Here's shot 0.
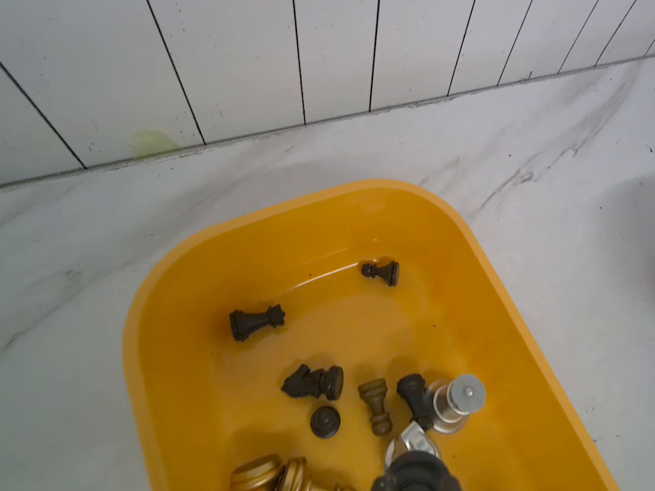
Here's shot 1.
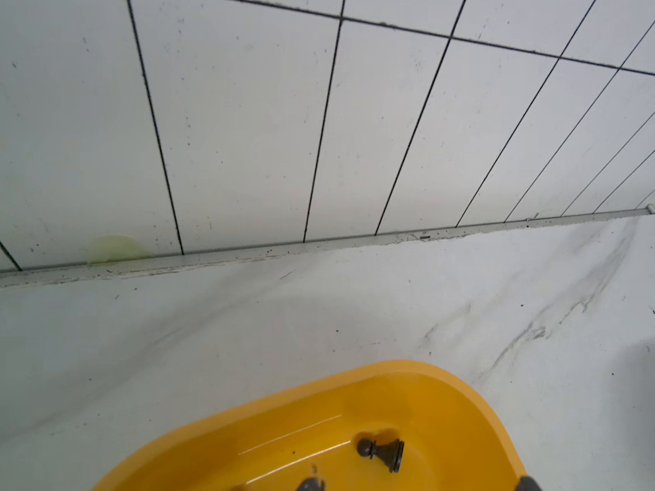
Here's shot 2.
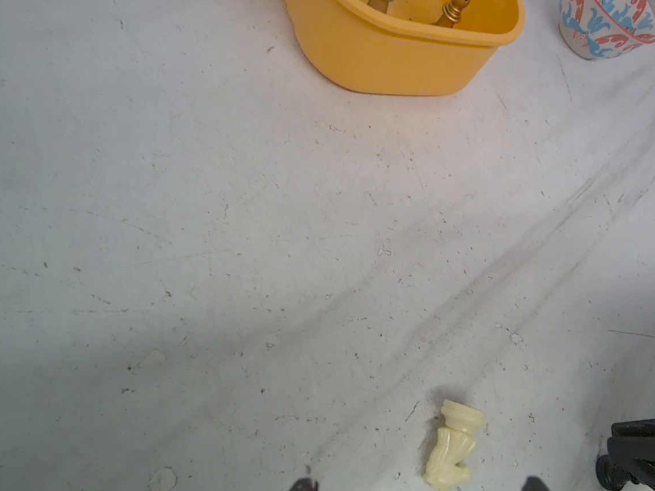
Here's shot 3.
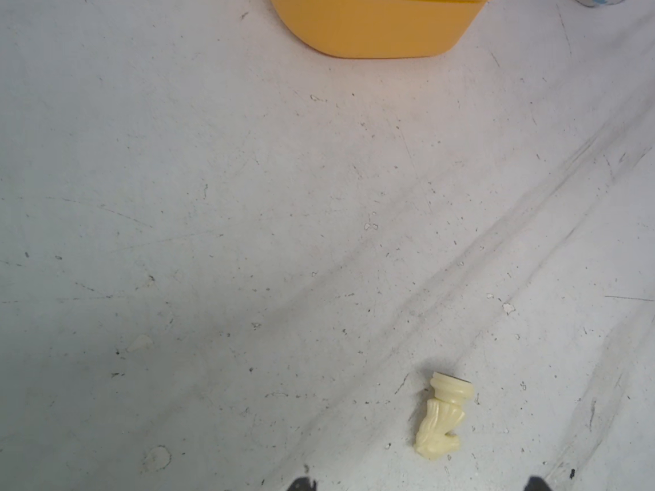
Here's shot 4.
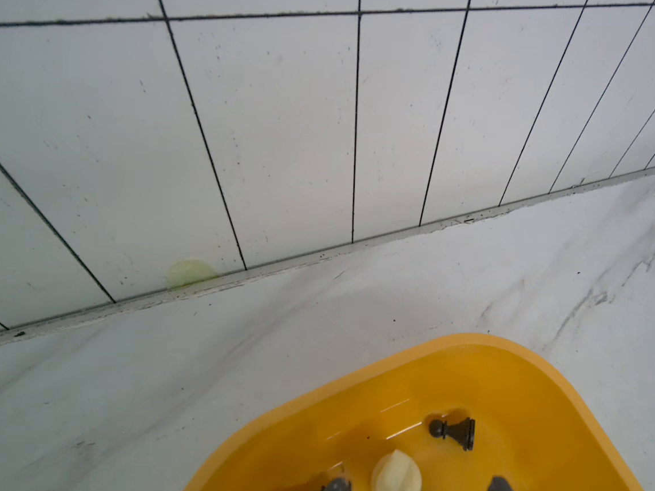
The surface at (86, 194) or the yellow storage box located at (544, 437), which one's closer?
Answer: yellow storage box located at (544, 437)
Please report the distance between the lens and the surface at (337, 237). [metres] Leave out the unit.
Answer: 0.282
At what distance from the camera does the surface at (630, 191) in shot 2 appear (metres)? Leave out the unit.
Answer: 0.332
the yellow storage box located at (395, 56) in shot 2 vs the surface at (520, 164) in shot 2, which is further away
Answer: surface at (520, 164) in shot 2
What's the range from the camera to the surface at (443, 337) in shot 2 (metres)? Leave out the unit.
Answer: 0.220
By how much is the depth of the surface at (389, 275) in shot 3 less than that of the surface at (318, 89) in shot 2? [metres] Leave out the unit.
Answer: 0.042
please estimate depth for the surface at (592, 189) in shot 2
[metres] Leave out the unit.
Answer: 0.316
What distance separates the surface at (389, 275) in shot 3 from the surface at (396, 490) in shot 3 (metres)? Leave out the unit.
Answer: 0.107
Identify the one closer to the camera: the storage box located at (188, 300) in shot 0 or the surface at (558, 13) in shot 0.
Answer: storage box located at (188, 300) in shot 0
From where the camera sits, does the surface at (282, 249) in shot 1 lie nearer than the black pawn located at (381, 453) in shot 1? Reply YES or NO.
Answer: NO
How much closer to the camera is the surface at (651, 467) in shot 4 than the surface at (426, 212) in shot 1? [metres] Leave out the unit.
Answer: 0.129
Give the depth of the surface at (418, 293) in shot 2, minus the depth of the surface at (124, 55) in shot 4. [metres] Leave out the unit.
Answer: 0.053
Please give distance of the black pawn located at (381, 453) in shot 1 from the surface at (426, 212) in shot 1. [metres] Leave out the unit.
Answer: 0.176
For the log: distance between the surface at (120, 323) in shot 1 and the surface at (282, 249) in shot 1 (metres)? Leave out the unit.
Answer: 0.093
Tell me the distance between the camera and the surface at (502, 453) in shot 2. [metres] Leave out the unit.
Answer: 0.201
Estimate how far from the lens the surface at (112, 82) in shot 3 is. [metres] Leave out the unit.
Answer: 0.226
